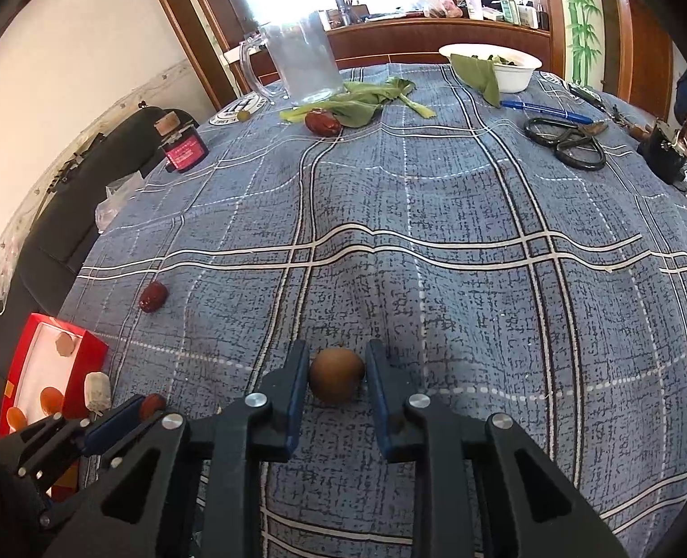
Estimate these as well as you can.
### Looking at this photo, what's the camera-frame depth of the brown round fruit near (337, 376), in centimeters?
~10.8 centimeters

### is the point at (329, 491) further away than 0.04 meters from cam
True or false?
true

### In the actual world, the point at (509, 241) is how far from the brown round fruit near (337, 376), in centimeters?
~11.9 centimeters

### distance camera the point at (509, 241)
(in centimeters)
~13.8 centimeters

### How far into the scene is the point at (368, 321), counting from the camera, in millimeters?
~131 millimeters

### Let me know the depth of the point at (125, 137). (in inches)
~30.6 inches

